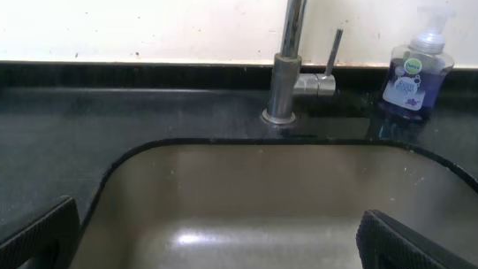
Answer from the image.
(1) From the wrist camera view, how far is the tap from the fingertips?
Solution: 32.9 cm.
